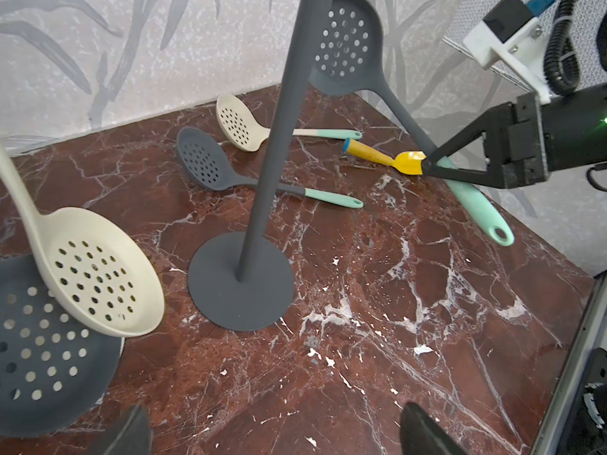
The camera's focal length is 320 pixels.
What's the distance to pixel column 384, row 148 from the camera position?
0.706 m

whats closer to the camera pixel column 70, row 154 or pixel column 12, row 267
pixel column 12, row 267

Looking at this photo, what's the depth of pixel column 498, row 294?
0.533 m

